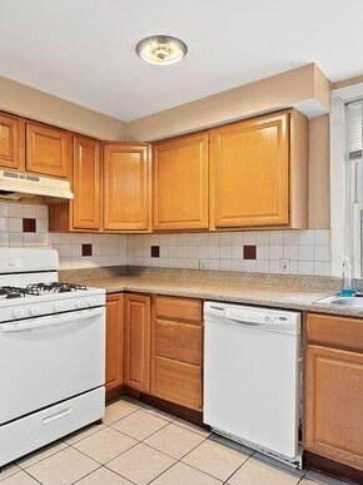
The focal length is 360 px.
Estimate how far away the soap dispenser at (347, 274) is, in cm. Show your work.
Edge pixels: (347, 256), (347, 297)
Real size: about 26.4 cm
Size in pixels = 297 - 256 = 41 px
Distance from the camera = focal length * real size / size in pixels = 360 * 26.4 / 41 = 231.8 cm
